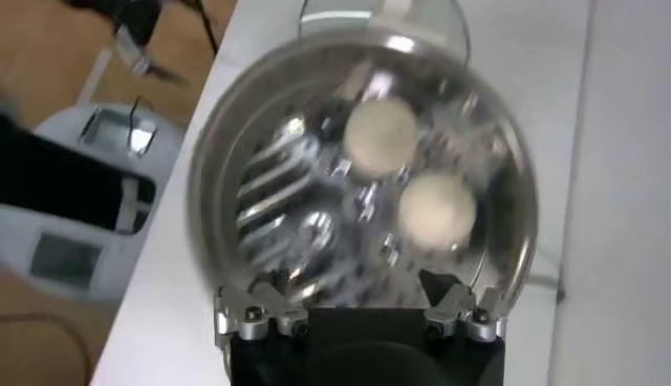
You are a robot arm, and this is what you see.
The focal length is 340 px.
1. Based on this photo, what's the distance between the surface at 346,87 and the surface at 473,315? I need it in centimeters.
approx. 28.2 centimeters
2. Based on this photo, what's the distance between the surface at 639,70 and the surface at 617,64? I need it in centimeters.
approx. 5.4 centimeters
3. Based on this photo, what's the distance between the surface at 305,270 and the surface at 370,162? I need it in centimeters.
approx. 12.5 centimeters
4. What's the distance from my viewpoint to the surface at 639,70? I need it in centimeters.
approx. 53.5 centimeters
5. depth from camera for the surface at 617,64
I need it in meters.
approx. 0.581 meters
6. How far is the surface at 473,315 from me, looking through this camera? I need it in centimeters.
approx. 15.8 centimeters
